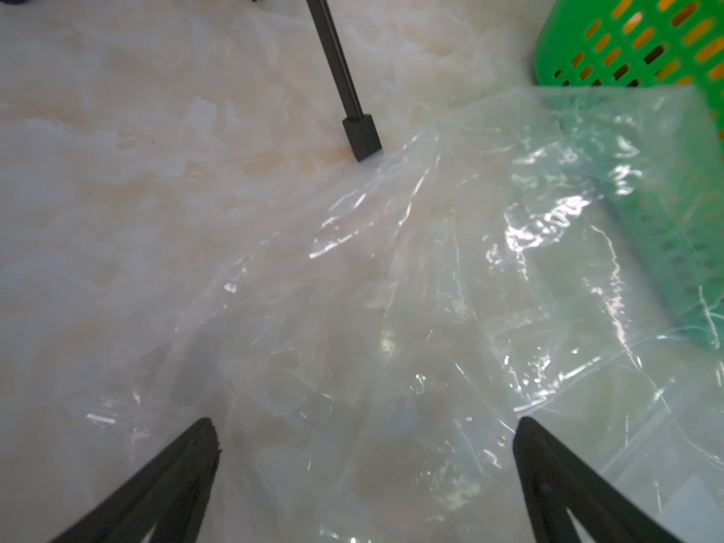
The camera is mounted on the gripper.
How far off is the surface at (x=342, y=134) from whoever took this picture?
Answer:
Roughly 5.5 in.
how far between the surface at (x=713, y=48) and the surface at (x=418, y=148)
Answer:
About 4.2 in, straight-line.
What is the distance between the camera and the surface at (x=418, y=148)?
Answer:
I'd estimate 5.8 in.
